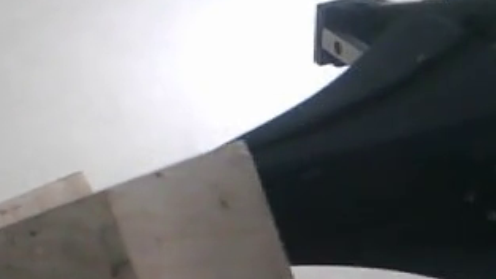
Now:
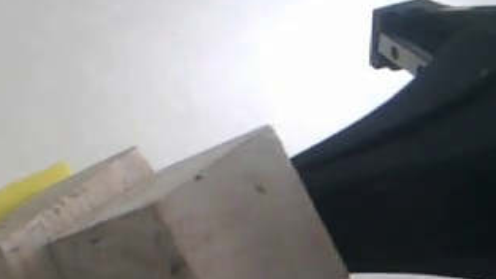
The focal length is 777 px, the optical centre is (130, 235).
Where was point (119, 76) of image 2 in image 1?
[41, 71]
